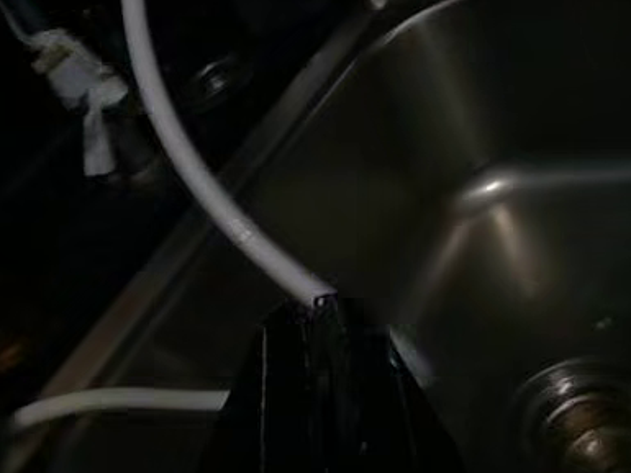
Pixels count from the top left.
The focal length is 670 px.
Input: In three-dimensional space, how far apart are the spot at pixel (431, 125) and the spot at pixel (163, 316)?
Output: 302 millimetres
Input: In three-dimensional space, how far apart are the spot at pixel (348, 395) and the spot at pixel (333, 130)?
Output: 455 millimetres
Input: In three-dimensional space, how far apart are the spot at pixel (143, 208) and the spot at pixel (562, 333)?
Output: 326 millimetres
Input: Say the depth of the spot at pixel (163, 316).
Output: 402 millimetres
